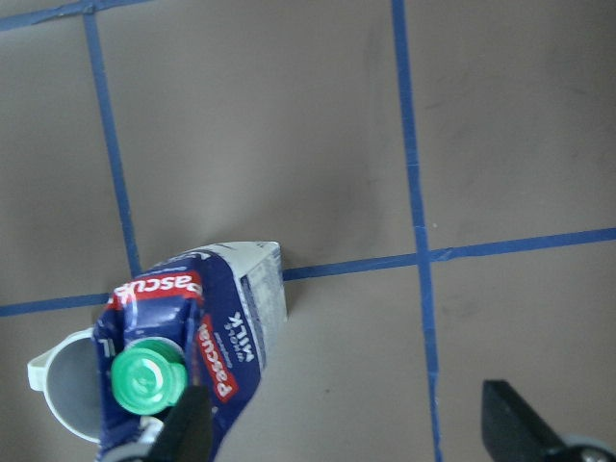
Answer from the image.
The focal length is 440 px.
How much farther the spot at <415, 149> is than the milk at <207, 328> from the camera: 0.126 metres.
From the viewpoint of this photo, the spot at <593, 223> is 0.353 metres away.
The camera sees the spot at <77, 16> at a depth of 0.354 metres.
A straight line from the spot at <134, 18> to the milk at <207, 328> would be 0.266 metres long.
